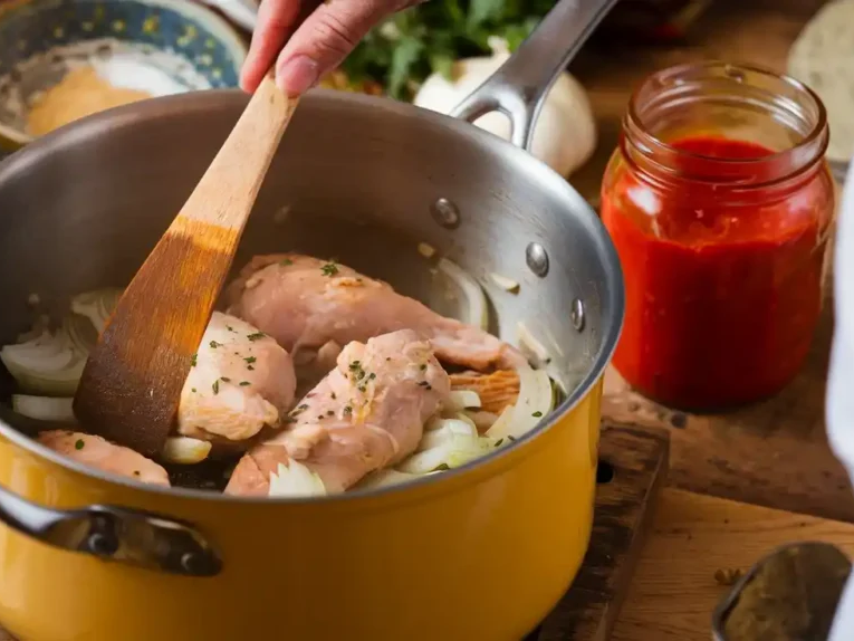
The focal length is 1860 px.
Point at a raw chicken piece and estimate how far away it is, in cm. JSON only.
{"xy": [348, 313], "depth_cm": 69.5}
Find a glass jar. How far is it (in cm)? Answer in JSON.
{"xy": [718, 235], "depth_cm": 70.3}
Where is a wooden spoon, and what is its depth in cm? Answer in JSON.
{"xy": [180, 289], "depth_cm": 65.7}
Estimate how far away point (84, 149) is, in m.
0.68
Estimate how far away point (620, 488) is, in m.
0.68
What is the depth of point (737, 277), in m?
0.70
